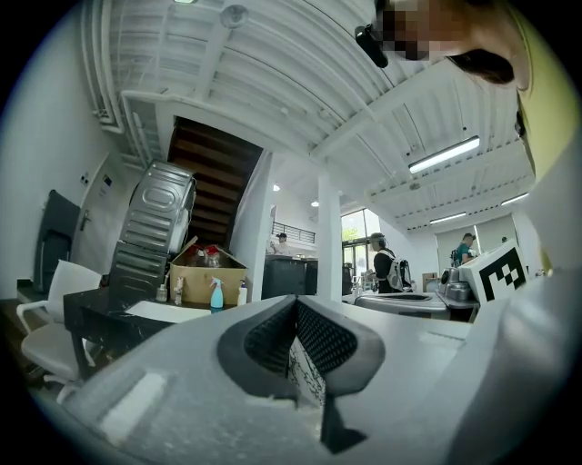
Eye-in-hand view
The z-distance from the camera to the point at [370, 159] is 76.1 in.
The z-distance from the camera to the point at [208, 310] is 28.2 in.
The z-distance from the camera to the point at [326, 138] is 66.3 in.
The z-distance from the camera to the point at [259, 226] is 55.9 in.
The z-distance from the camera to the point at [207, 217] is 89.4 in.
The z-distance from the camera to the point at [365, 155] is 74.0 in.
